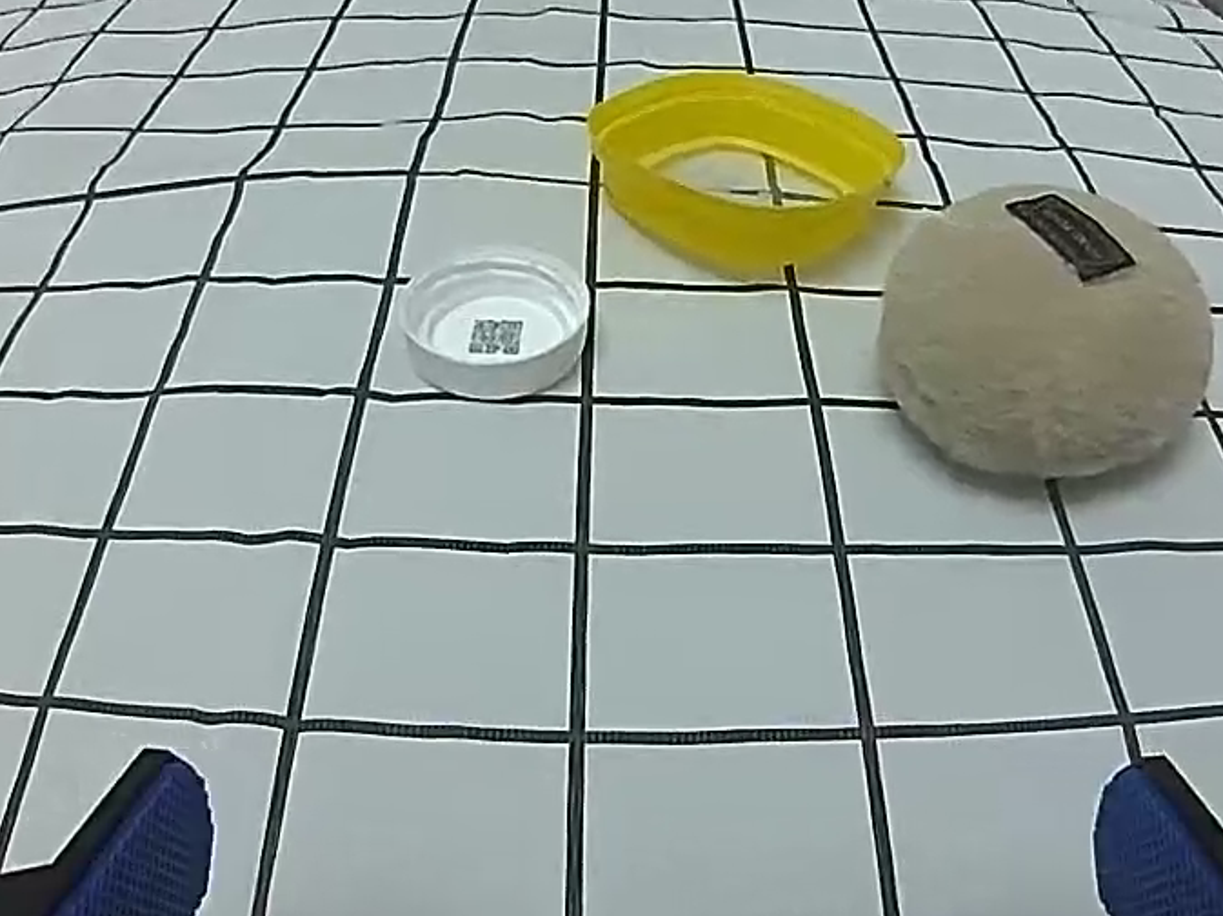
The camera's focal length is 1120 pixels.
Q: Suppose two copies of the beige plush ball slid sideways at the same speed in opposite directions. Which way, left or right, is the one that exits the photo last going?
1) left
2) right
A: 1) left
Q: Which way should I slide the picture under the crop box to centre the beige plush ball, left or right?
1) right
2) left
A: 2) left
